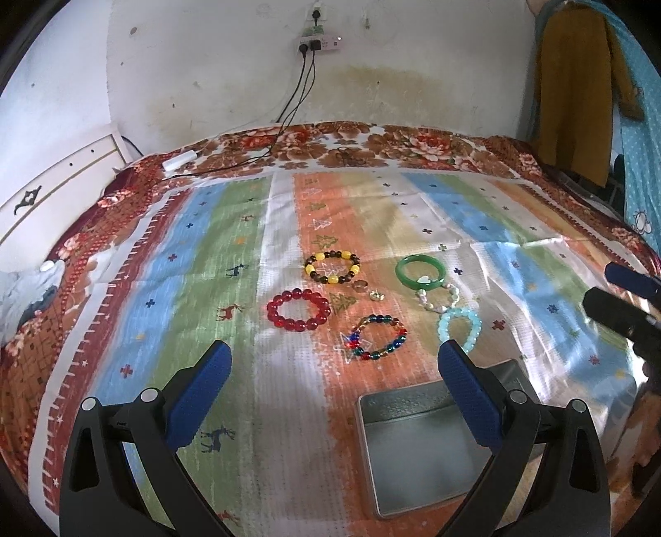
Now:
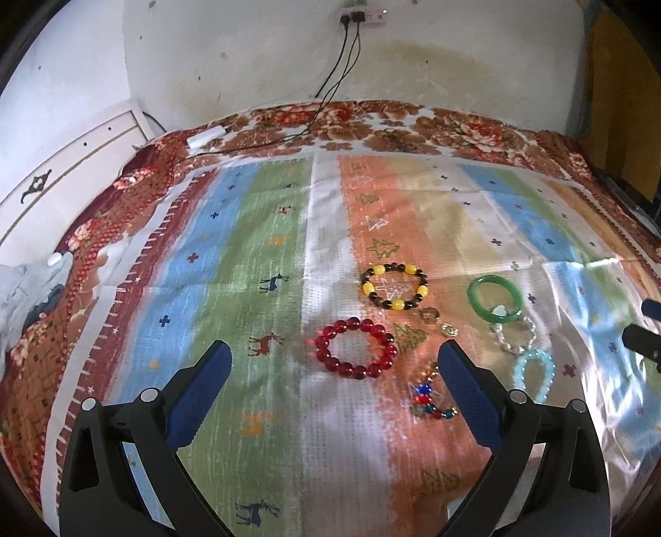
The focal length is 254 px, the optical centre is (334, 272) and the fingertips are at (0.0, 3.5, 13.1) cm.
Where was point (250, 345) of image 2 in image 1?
[218, 313]
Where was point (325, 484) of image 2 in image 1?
[272, 409]
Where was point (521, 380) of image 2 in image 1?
[445, 331]
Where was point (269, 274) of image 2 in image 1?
[233, 264]
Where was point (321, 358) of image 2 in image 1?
[271, 318]
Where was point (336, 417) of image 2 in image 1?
[281, 357]
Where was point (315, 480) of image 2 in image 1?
[263, 405]
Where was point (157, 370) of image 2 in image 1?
[142, 340]
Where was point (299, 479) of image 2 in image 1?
[251, 405]
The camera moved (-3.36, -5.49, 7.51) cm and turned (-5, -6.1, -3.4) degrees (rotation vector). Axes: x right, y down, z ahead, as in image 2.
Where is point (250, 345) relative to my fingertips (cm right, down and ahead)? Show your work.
Match in image 1: (218, 313)
Lens distortion: small
Corrected for the turn = (218, 313) rotated by (5, 6.1, 3.4) degrees = (249, 283)
Parallax in y = 283 − 345 = -62 px
Pixels from centre = 283 − 272 = 11 px
Depth = (focal length × move down − pixels from centre × move ahead) ÷ parallax = (254 × (-5.49) − 11 × 7.51) ÷ (-62) = (-1394.46 − 82.61) ÷ (-62) = -1477.07 ÷ (-62) = 23.8 cm
Right of the camera ≈ -8.4 cm
Down from the camera ≈ 7.2 cm
Offset = (right, down, depth) − fingertips = (-8.4, 7.2, 23.8) − (0.0, 3.5, 13.1) = (-8.4, 3.7, 10.7) cm
Between the fingers? no
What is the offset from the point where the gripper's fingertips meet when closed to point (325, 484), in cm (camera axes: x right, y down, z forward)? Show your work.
Match in image 1: (272, 409)
Lens distortion: too large to triangulate
Depth ≈ 14.1 cm
Right of the camera ≈ -0.7 cm
Down from the camera ≈ 15.8 cm
Offset = (right, down, depth) − fingertips = (-0.7, 15.8, 14.1) − (0.0, 3.5, 13.1) = (-0.7, 12.3, 1.0) cm
Between the fingers? no
